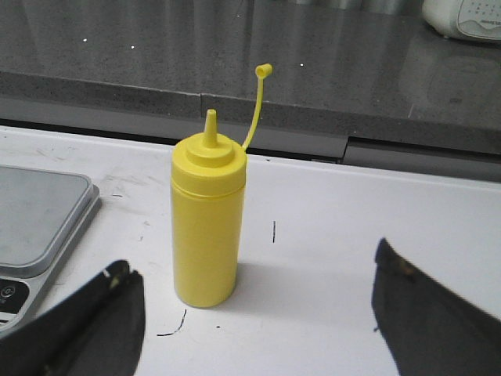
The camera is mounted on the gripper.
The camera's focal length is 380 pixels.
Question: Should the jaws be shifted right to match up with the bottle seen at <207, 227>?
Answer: no

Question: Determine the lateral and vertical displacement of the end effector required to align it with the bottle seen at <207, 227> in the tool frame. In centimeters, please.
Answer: left by 3.7 centimeters and down by 7.6 centimeters

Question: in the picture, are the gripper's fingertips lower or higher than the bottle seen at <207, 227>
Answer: lower

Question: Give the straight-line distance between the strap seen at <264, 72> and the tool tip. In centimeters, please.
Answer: ~22.7 centimeters

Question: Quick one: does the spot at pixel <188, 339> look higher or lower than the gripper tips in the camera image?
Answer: lower

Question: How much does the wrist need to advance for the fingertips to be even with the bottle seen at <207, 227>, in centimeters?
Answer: ~18.1 centimeters

